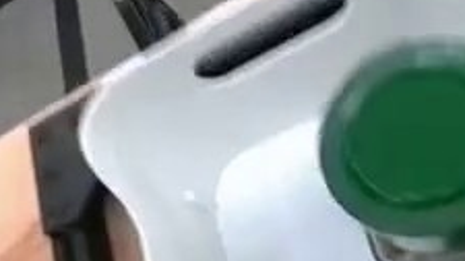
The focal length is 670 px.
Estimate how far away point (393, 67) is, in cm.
14.6
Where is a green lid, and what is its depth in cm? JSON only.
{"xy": [426, 141], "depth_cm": 13.9}
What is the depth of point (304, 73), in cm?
24.9
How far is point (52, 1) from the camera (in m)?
1.783
